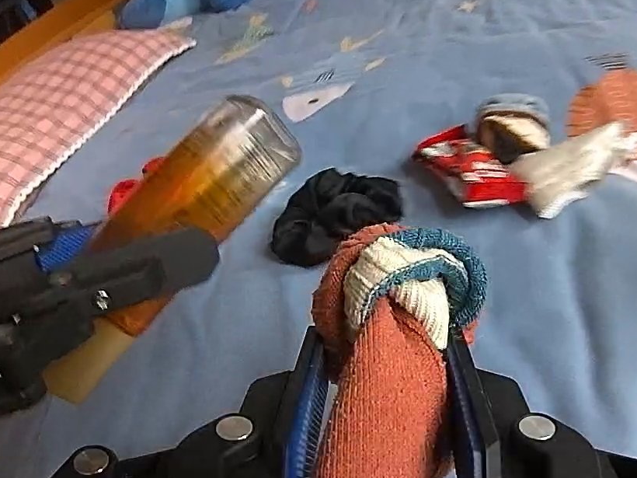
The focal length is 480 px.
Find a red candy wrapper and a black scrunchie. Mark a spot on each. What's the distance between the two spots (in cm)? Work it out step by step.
Red candy wrapper: at (471, 167), depth ≈ 28.3 cm
Black scrunchie: at (338, 215), depth ≈ 28.3 cm
Offset across the image ≈ 8.5 cm
Depth offset = 28.3 - 28.3 = 0.0 cm
Straight-line distance = √(offset across the image² + depth offset²) = √(8.5² + 0.0²) = 8.5 cm
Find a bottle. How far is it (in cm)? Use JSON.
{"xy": [205, 183], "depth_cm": 13.9}
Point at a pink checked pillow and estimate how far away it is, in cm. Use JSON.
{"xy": [32, 125], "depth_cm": 54.7}
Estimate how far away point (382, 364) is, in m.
0.09
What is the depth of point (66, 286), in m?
0.11
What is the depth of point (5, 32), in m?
1.02
